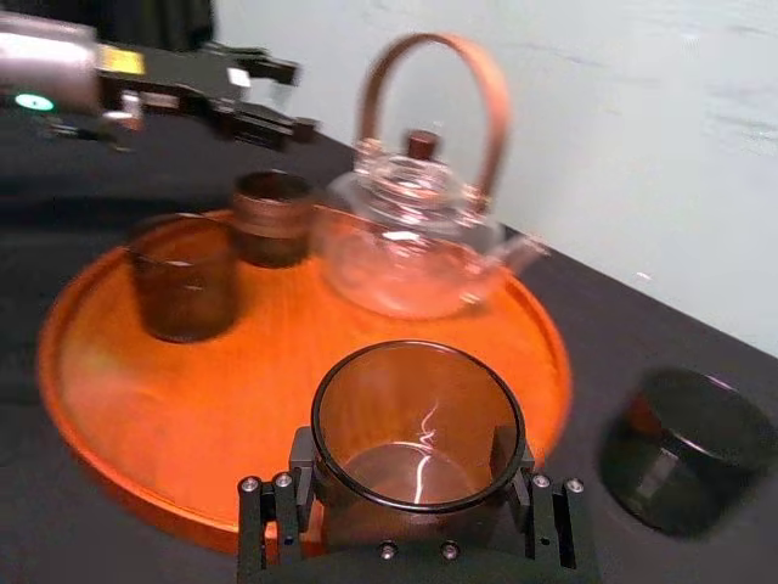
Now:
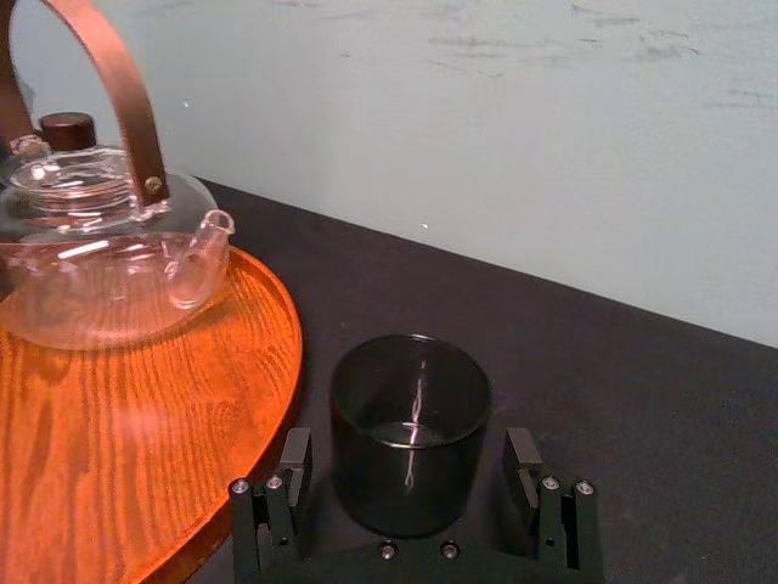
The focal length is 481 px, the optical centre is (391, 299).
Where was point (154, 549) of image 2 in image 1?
hidden
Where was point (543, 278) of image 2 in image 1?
[761, 343]
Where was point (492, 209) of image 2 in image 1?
[725, 269]
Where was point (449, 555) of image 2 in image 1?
on the gripper
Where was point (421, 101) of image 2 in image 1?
[681, 160]
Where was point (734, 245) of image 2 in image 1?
out of view
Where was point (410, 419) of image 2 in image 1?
hidden
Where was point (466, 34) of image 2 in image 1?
[752, 110]
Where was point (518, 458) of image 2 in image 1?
on the gripper
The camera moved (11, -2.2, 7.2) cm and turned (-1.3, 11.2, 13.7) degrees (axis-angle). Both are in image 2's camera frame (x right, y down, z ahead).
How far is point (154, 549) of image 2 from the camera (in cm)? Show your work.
Same point in image 1: hidden, so can't triangulate
Depth ≈ 19.1 cm
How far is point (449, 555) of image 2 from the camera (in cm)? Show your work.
Same point in image 1: it moves with the camera, so can't triangulate
Depth ≈ 12.2 cm
